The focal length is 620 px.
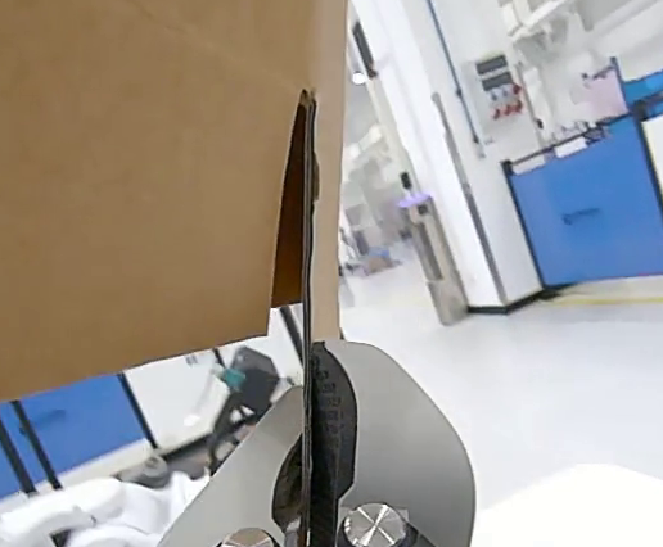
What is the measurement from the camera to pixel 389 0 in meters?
4.025

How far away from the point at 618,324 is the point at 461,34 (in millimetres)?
1953

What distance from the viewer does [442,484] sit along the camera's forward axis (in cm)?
8.9

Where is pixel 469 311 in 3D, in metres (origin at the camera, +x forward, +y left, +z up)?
(4.775, -0.944, -0.326)

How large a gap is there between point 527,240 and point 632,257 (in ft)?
2.605

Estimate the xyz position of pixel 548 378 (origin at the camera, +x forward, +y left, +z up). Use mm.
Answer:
(2994, -995, -528)

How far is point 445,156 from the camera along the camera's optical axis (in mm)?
4194

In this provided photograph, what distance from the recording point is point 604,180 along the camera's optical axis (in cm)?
369.4

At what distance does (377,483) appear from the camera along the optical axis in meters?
0.088

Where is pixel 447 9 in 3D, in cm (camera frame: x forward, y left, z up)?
(389.4, -61.4, 152.2)

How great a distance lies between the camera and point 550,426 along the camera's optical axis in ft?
8.040

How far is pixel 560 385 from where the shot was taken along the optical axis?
2838 mm

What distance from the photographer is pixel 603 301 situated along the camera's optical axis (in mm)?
3896

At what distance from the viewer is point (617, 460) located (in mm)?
2013
